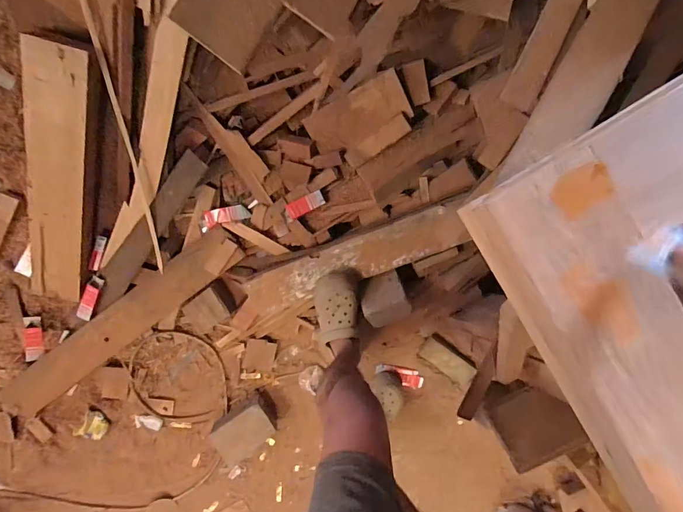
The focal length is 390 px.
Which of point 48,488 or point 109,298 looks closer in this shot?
point 109,298

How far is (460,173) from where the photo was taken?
1026mm

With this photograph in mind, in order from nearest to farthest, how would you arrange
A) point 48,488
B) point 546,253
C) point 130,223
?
1. point 546,253
2. point 130,223
3. point 48,488

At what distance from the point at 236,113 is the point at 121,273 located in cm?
55.1

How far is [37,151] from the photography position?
0.902m

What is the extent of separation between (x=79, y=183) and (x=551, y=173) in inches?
40.30

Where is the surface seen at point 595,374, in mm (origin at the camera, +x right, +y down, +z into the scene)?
(209, 97, 322)

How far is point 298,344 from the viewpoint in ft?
3.932

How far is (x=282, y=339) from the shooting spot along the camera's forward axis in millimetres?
1189

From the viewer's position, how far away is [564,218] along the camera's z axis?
323 mm

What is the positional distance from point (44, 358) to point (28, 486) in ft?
1.517

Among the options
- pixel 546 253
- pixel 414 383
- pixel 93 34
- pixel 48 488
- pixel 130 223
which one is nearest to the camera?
pixel 546 253

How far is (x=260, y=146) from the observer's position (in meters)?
1.037

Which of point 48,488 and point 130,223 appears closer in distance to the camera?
point 130,223

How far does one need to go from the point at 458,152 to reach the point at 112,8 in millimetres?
826

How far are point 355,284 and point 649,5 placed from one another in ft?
2.428

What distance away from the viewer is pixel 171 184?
101.8 cm

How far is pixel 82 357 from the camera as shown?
3.786ft

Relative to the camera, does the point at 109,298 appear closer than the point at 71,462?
Yes

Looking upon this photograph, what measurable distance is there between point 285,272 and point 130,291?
1.492 feet

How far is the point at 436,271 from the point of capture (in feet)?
3.420

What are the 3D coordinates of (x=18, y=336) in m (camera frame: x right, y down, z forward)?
(-0.947, 0.235, 1.162)

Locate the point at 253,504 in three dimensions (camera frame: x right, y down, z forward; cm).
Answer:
(-26.7, 75.7, 120.1)
